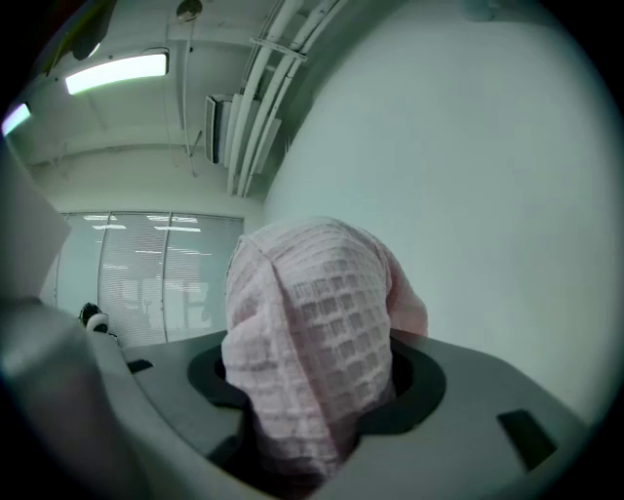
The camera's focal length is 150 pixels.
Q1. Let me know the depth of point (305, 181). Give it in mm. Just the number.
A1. 959

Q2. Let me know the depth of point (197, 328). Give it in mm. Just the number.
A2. 1428

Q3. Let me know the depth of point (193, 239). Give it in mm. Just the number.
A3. 1669

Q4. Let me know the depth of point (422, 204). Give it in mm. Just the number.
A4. 341

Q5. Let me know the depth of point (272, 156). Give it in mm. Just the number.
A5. 2032

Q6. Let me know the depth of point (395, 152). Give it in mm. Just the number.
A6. 403

